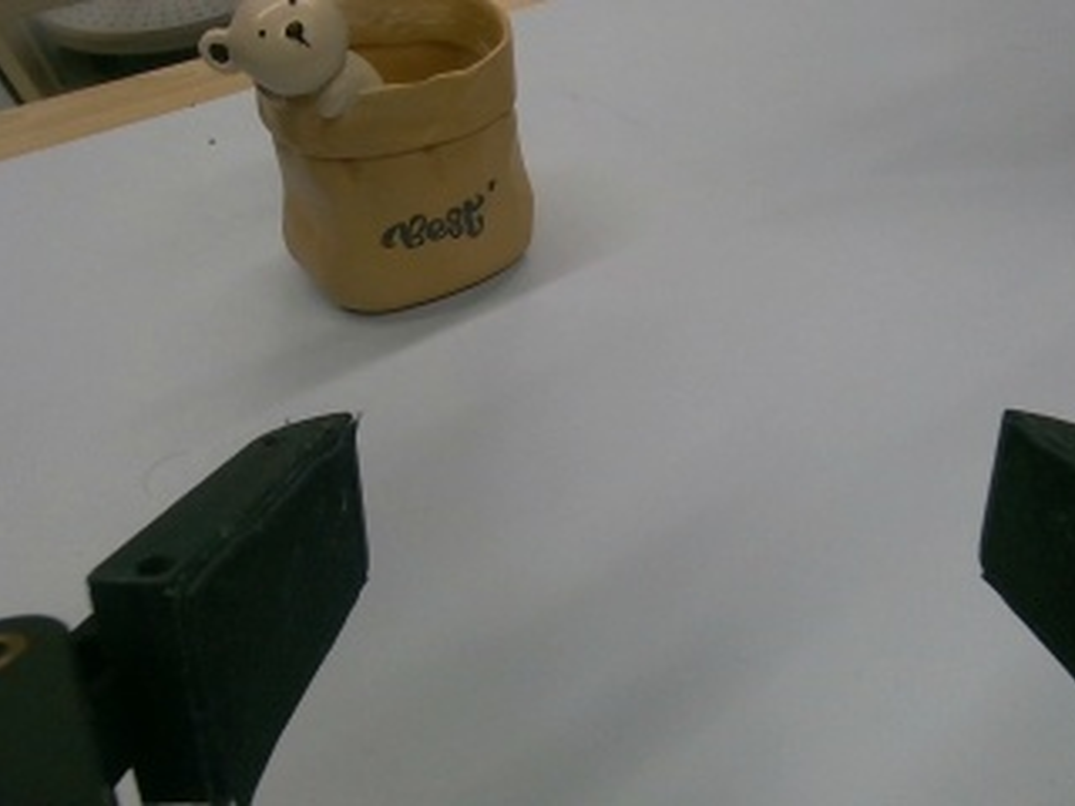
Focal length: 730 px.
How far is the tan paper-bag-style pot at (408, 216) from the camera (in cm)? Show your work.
True size: about 7.0 cm
Edge pixels: (281, 167), (514, 136)
Size in pixels = sqrt((514 - 281)^2 + (167 - 136)^2) = 235 px
Depth = focal length * true size / size in pixels = 730 * 7.0 / 235 = 21.7 cm
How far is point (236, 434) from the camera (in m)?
0.219
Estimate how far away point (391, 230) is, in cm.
22.1
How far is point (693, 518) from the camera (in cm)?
19.8
